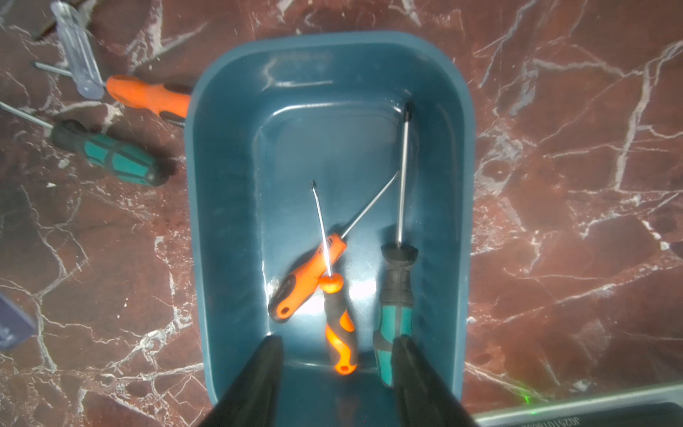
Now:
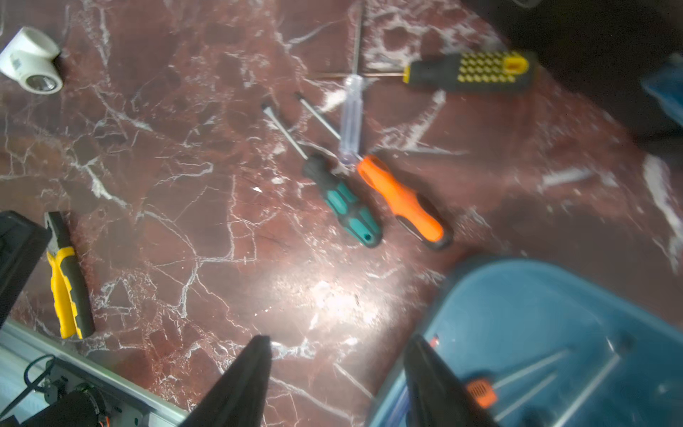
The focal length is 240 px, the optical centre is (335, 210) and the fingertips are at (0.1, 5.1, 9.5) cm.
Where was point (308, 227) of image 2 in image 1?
[115, 191]
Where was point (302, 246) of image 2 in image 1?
[122, 214]
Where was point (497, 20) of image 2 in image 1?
out of view
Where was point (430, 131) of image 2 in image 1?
[166, 24]
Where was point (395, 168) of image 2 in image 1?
[152, 78]
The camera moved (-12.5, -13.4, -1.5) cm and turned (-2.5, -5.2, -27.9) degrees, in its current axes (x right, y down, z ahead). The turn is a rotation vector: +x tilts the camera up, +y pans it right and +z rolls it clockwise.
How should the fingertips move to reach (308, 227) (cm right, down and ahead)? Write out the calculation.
Match in image 1: (115, 191)
Lens distortion: small
Corrected for the turn = (115, 191) rotated by (2.5, 5.2, 27.9) degrees = (183, 92)
Parallax in y = 92 − 227 = -135 px
Pixels from centre = 92 − 210 = -118 px
Depth = (focal length × move down − pixels from centre × move ahead) / parallax = (240 × (-13.4) − (-118) × (-1.5)) / (-135) = (-3216 − 177) / (-135) = -3393 / (-135) = 25.1 cm
Right of the camera ≈ -2.9 cm
Down from the camera ≈ 1.6 cm
Offset = (right, down, depth) − fingertips = (-2.9, 1.6, 25.1) − (0.1, 5.1, 9.5) = (-3.0, -3.5, 15.6) cm
Would the fingertips close on that exact spot? no
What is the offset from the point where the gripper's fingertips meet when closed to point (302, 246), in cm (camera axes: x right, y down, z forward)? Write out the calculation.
Match in image 1: (122, 214)
Lens distortion: small
Corrected for the turn = (122, 214) rotated by (2.5, 5.2, 27.9) degrees = (179, 115)
Parallax in y = 115 − 246 = -131 px
Pixels from centre = 115 − 210 = -95 px
Depth = (focal length × move down − pixels from centre × move ahead) / parallax = (240 × (-13.4) − (-95) × (-1.5)) / (-131) = (-3216 − 142.5) / (-131) = -3358.5 / (-131) = 25.6 cm
Right of the camera ≈ -3.5 cm
Down from the camera ≈ 3.5 cm
Offset = (right, down, depth) − fingertips = (-3.5, 3.5, 25.6) − (0.1, 5.1, 9.5) = (-3.6, -1.6, 16.1) cm
Would the fingertips close on that exact spot? no
